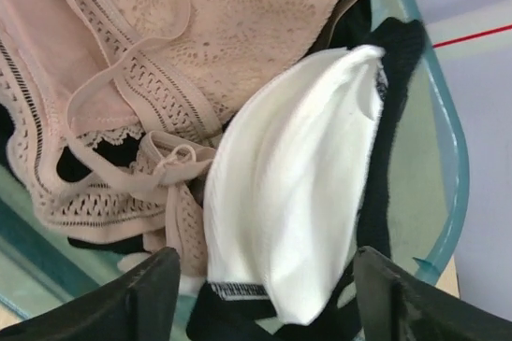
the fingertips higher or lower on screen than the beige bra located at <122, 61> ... lower
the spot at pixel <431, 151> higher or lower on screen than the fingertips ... higher
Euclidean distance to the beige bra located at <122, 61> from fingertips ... 92 millimetres
